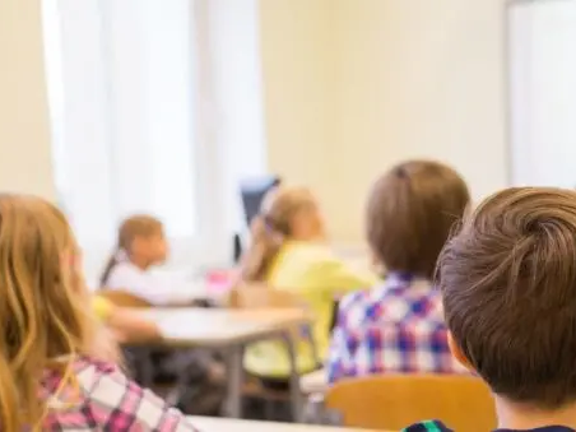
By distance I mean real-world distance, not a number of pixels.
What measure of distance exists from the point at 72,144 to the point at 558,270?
15.0 ft

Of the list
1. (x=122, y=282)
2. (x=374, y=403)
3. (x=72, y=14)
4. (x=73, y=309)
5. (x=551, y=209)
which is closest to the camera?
(x=551, y=209)

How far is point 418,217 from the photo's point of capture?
2.32 meters

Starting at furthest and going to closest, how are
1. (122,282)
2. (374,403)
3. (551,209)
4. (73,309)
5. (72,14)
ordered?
(72,14) > (122,282) > (374,403) > (73,309) > (551,209)

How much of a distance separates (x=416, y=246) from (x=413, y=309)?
0.45ft

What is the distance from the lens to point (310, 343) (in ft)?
12.7

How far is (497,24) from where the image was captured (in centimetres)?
585

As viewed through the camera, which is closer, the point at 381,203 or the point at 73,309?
the point at 73,309

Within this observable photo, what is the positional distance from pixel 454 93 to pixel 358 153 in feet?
2.39

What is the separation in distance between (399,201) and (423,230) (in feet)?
0.26

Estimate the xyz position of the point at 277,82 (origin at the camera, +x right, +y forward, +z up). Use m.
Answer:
(-0.06, 6.24, 0.77)

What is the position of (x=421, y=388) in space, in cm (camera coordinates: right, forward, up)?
(24, 197, -32)

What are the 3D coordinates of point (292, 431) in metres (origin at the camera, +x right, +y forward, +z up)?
(0.01, 1.93, -0.38)

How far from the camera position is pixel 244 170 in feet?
20.5

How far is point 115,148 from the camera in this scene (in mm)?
5652

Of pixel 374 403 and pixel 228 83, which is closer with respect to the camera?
pixel 374 403

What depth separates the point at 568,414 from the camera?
1.02m

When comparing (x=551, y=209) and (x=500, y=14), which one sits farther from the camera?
(x=500, y=14)

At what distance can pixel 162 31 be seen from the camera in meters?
6.03

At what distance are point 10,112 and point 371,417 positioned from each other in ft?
9.86

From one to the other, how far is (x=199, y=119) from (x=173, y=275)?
1532mm

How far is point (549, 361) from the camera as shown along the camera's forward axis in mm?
995

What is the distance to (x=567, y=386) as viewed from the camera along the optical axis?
3.30 feet
